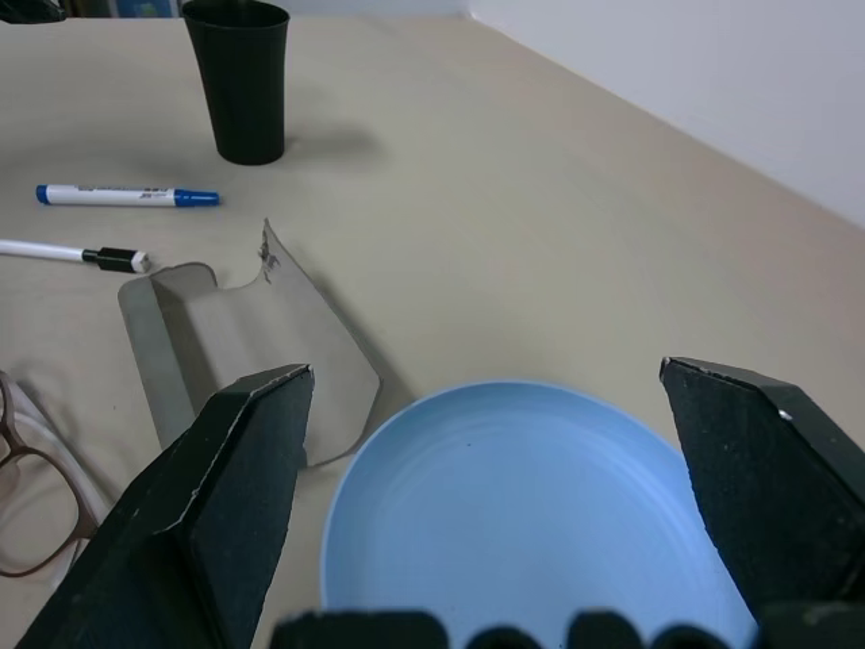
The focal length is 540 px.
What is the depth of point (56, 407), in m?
0.255
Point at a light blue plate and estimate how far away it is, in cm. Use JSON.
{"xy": [523, 506], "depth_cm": 25.4}
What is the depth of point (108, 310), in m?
0.307
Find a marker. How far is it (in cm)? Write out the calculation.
Position in the image: (52, 195)
Edge pixels: (35, 194), (219, 198)
Apparent span = sqrt((219 - 35)**2 + (198 - 194)**2) = 184 px
Actual span ~ 12.2 cm
Depth = focal length * actual span / apparent span = 540 * 12.2 / 184 = 35.8 cm
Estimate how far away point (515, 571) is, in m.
0.232
